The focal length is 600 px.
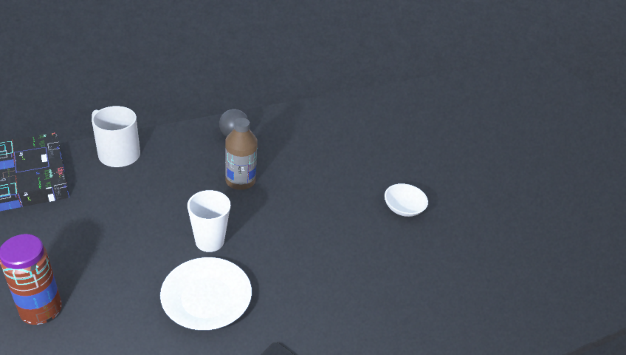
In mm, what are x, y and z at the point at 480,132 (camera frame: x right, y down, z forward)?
(410, -111, 1464)

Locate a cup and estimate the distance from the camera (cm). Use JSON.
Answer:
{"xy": [209, 228], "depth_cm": 104.5}

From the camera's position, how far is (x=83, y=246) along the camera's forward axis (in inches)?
42.42

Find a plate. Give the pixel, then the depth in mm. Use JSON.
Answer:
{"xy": [206, 293], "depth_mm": 1021}

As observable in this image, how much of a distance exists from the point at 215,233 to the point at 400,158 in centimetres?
49.3

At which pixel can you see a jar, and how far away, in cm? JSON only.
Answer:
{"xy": [30, 279], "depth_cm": 87.6}

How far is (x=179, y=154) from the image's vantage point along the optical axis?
1.291 m

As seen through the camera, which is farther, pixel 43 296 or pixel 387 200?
pixel 387 200

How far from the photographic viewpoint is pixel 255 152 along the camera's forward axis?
46.70 inches

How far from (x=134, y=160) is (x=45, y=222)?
0.226 metres

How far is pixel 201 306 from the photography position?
1001 mm

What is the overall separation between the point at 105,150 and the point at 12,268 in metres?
0.404

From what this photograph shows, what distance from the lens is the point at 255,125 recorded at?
1.396 m

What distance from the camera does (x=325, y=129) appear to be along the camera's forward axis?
1.409 m

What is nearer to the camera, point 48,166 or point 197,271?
point 197,271

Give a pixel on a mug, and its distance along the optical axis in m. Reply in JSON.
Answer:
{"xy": [119, 141], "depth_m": 1.203}

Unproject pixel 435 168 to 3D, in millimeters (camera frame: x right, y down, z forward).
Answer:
(273, -21, 1342)

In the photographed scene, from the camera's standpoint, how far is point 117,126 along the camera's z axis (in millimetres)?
1275

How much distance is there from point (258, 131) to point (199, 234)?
0.387m

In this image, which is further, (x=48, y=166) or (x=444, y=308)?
(x=48, y=166)

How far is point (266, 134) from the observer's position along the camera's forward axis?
54.13 inches
